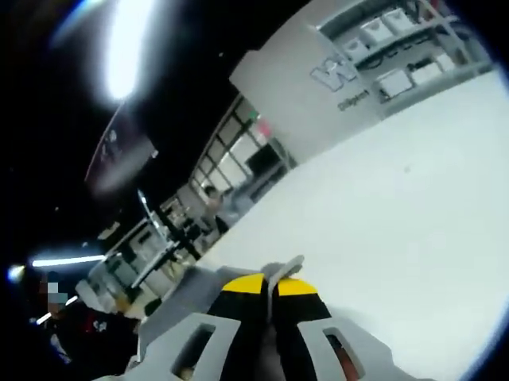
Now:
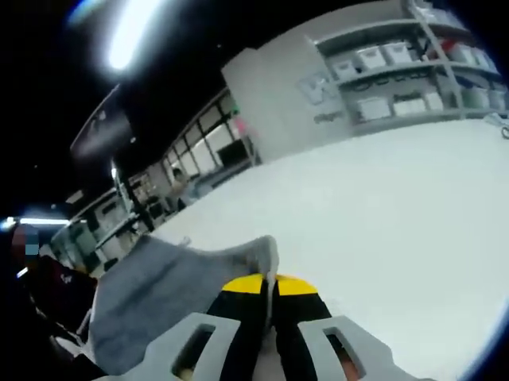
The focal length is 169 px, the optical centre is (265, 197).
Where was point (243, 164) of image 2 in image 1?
[277, 168]
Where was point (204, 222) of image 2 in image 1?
[286, 241]
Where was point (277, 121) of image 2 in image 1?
[302, 116]
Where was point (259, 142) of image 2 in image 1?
[289, 142]
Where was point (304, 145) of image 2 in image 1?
[334, 136]
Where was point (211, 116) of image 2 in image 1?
[231, 127]
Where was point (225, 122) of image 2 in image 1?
[247, 131]
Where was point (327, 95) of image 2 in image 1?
[344, 79]
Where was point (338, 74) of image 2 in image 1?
[350, 54]
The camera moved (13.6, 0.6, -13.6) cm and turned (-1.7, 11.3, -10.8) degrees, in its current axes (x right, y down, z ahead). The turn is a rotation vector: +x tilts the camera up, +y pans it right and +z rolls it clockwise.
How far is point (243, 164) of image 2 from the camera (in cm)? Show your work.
Match in image 1: (277, 168)
Lens distortion: small
Without the rotation = (277, 168) rotated by (1.7, -11.3, 10.8) degrees = (249, 162)
Disparity in x = 249 − 243 = 6 px, too small to triangulate
Estimated depth ≈ 284.1 cm
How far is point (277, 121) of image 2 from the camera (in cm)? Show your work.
Match in image 1: (302, 116)
Lens distortion: too large to triangulate
Estimated depth ≈ 262.1 cm
